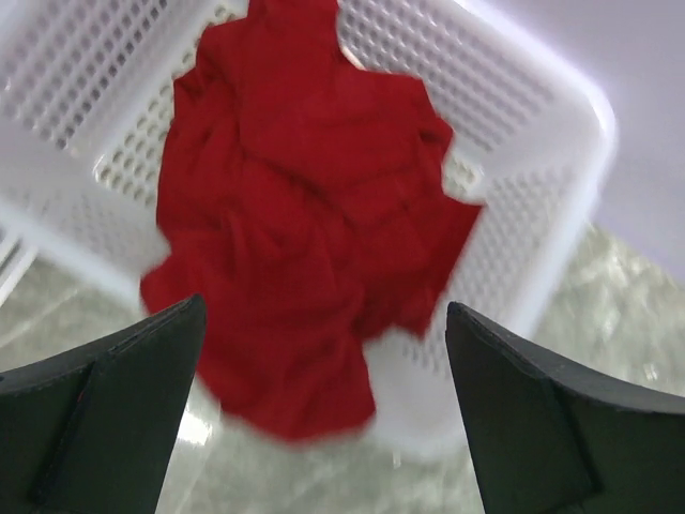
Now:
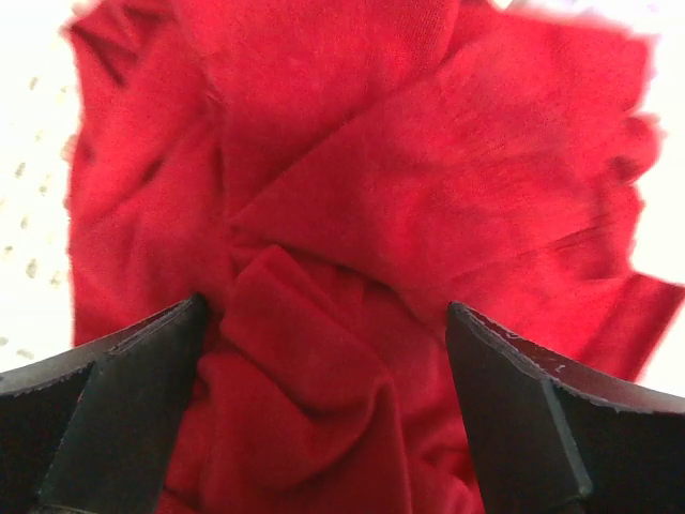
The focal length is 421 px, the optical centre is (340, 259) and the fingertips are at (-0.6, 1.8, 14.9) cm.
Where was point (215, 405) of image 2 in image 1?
[232, 230]
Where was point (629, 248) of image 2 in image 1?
[441, 180]
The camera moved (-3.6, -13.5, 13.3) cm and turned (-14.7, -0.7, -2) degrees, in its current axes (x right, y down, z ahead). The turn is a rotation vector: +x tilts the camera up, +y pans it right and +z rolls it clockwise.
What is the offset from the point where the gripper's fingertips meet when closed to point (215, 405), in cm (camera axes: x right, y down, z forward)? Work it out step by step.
Match in image 1: (232, 230)
Lens distortion: small
Without the rotation = (232, 230) rotated by (14.7, 0.7, 2) degrees = (235, 113)
Shift in y = 113 - 405 = -292 px
Pixels from centre = 113 - 259 = -146 px
Depth = (focal length * move down - pixels from centre * move ahead) / shift = (421 * (-13.5) - (-146) * 13.3) / (-292) = (-5683.5 - (-1941.8)) / (-292) = -3741.7 / (-292) = 12.8 cm
Right of the camera = (x - centre x) * depth / focal length = (215 - 340) * 12.8 / 421 = -3.8 cm
Down from the camera = (y - centre y) * depth / focal length = (405 - 259) * 12.8 / 421 = 4.4 cm
Offset = (right, down, depth) - fingertips = (-3.8, 4.4, 12.8) - (-0.6, 1.8, 14.9) = (-3.2, 2.6, -2.1) cm
Would closing now pinch that exact spot? maybe
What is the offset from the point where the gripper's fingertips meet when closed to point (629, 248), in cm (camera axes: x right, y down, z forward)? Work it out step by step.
Match in image 1: (441, 180)
Lens distortion: small
Without the rotation = (441, 180) rotated by (14.7, 0.7, 2) degrees = (460, 63)
Shift in y = 63 - 248 = -185 px
Pixels from centre = 63 - 259 = -196 px
Depth = (focal length * move down - pixels from centre * move ahead) / shift = (421 * (-13.5) - (-196) * 13.3) / (-185) = (-5683.5 - (-2606.8)) / (-185) = -3076.7 / (-185) = 16.6 cm
Right of the camera ≈ 11.6 cm
Down from the camera ≈ -0.4 cm
Offset = (right, down, depth) - fingertips = (11.6, -0.4, 16.6) - (-0.6, 1.8, 14.9) = (12.2, -2.2, 1.7) cm
Would closing now pinch that exact spot? no
